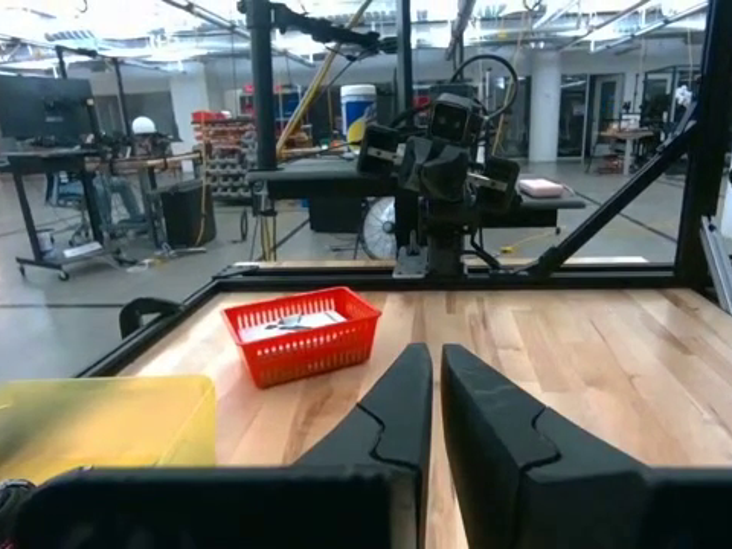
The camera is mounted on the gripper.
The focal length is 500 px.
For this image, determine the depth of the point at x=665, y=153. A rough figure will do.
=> 69 centimeters
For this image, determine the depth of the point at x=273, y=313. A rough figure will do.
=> 65 centimeters
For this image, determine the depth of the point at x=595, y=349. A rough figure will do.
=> 56 centimeters
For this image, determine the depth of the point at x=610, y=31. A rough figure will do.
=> 404 centimeters
